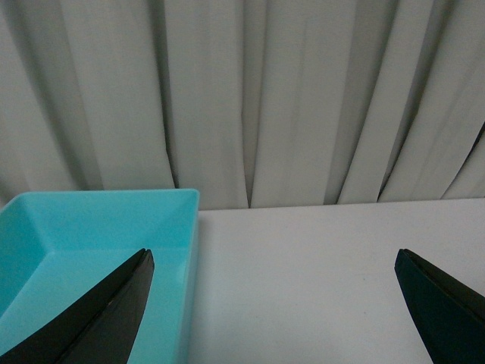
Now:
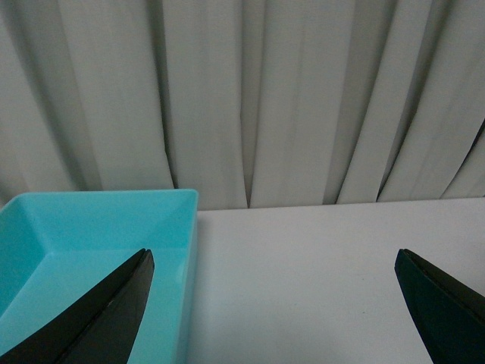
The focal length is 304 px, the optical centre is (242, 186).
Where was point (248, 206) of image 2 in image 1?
[249, 206]
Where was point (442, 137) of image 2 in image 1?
[443, 138]
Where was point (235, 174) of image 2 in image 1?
[236, 173]
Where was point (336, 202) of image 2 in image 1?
[337, 202]
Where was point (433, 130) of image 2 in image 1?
[434, 131]
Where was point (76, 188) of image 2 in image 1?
[77, 187]
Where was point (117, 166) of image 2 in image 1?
[117, 165]
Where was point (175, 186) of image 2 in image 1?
[176, 186]
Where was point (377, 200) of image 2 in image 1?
[377, 200]
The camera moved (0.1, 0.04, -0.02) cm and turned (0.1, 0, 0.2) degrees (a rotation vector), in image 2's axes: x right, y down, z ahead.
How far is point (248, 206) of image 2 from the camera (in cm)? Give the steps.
In image 1: (249, 206)
Lens distortion: small
Without the rotation = (249, 206) rotated by (-0.1, 0, -0.2) degrees = (249, 207)
Shift in x = 249 - 248 = 1 px, too small to triangulate
Depth by eye ≈ 55.4 cm
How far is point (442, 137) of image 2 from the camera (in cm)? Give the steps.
In image 1: (443, 138)
Lens distortion: small
Without the rotation = (443, 138) rotated by (-0.1, 0, -0.2) degrees = (443, 138)
Shift in x = 443 - 442 = 1 px, too small to triangulate
Depth by eye ≈ 49.2 cm
